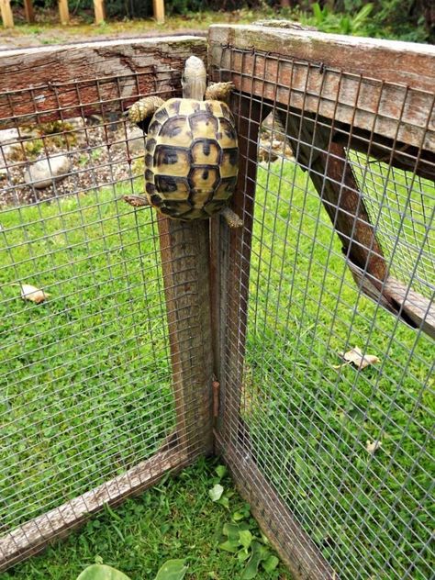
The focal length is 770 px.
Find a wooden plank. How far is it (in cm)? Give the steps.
Location: (236, 268)
Edges: (228, 441), (247, 100)
Apparent span = √((247 - 228)² + (441 - 100)²) = 342 px
True span ≈ 44.5 cm
Depth = focal length × true span / apparent span = 770 × 44.5 / 342 = 100.2 cm
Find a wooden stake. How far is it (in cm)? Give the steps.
Location: (190, 329)
Edges: (183, 223), (195, 456)
Apparent span = √((195 - 183)² + (456 - 223)²) = 233 px
True span ≈ 31.6 cm
Depth = focal length × true span / apparent span = 770 × 31.6 / 233 = 104.4 cm
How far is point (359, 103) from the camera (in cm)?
71.9
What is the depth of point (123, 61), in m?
0.83
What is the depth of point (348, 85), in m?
0.73
